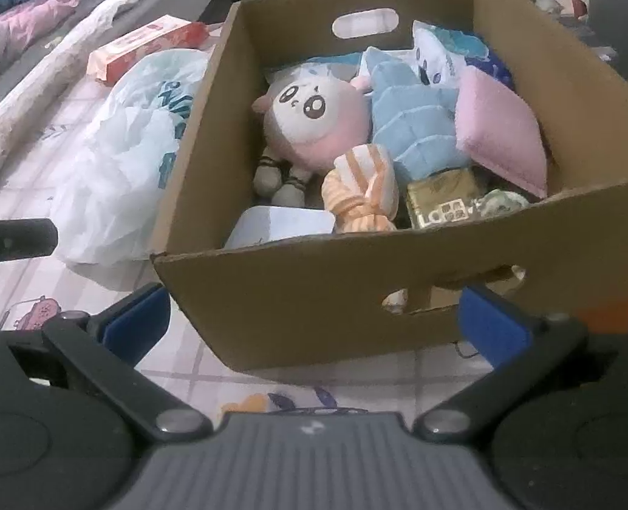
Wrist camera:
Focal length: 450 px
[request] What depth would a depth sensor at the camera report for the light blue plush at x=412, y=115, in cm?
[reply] around 31.5 centimeters
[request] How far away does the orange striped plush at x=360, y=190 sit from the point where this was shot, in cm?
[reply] around 29.0 centimeters
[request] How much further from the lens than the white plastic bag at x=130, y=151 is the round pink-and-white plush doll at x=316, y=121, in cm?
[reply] around 5.8 centimeters
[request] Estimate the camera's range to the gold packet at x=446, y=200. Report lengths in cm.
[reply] around 27.8 centimeters
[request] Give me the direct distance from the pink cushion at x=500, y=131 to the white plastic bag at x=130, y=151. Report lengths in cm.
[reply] around 25.7 centimeters
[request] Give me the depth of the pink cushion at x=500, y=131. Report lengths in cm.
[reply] around 28.2 centimeters
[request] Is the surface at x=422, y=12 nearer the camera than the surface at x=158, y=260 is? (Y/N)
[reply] N
